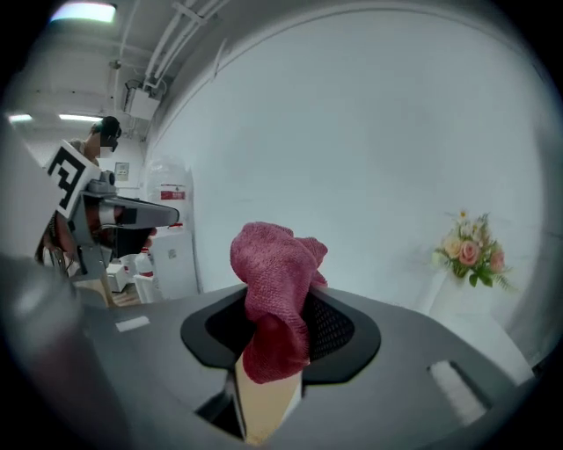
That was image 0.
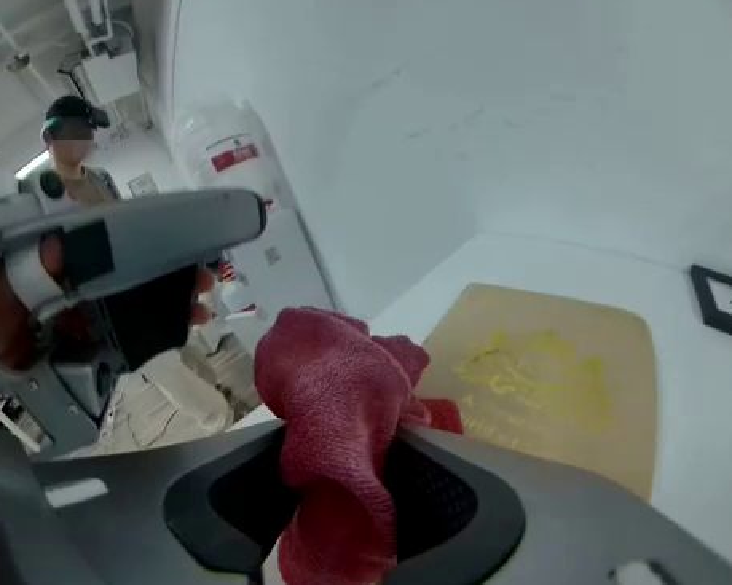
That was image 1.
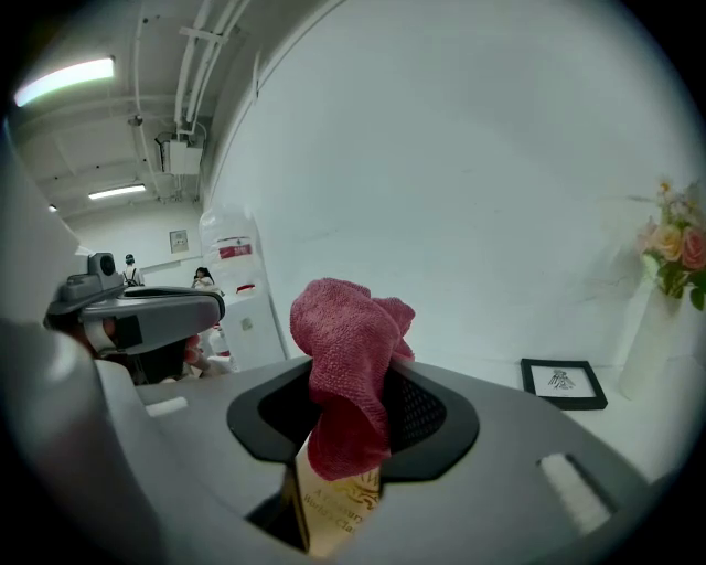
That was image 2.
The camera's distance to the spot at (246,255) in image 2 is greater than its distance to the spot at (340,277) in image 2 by 0.347 m.
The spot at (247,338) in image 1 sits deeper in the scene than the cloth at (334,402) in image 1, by 1.248 m.
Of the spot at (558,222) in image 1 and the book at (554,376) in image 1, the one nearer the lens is the book at (554,376) in image 1.
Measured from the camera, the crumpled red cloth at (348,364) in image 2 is 0.077 m away.
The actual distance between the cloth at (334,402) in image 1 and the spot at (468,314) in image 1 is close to 0.142 m.
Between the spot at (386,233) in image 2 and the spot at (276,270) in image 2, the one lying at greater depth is the spot at (276,270) in image 2.
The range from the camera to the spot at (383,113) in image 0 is 0.273 m.
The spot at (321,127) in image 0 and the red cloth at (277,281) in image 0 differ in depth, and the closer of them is the red cloth at (277,281) in image 0.
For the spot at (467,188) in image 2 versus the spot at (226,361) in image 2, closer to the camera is the spot at (467,188) in image 2.
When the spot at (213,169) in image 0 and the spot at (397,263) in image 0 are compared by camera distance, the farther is the spot at (213,169) in image 0.
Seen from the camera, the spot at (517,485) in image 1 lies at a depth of 0.050 m.
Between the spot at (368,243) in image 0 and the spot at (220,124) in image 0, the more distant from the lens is the spot at (220,124) in image 0.
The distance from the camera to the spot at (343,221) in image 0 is 0.368 m.
